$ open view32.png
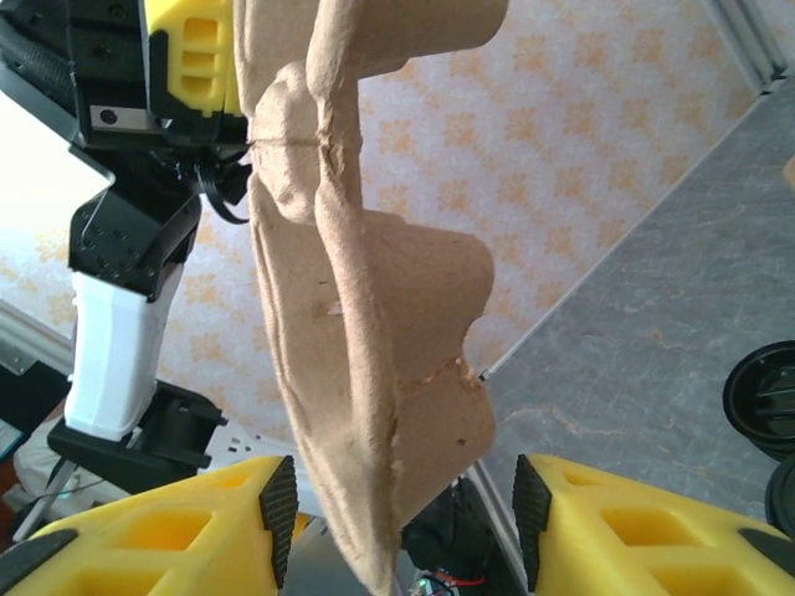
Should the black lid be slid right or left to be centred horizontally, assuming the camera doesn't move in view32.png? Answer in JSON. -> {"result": "left"}
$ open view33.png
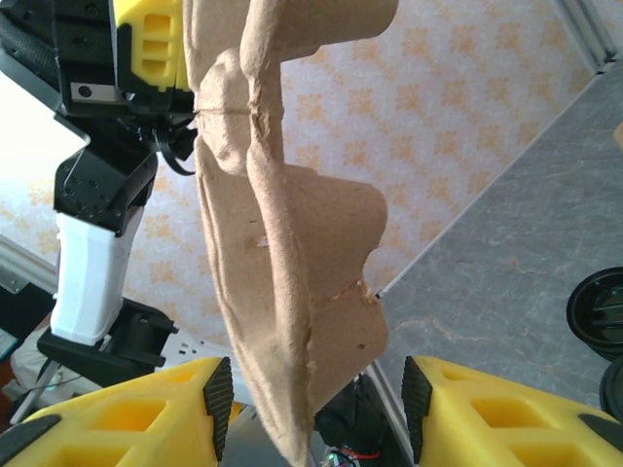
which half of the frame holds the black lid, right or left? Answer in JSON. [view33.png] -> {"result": "right"}
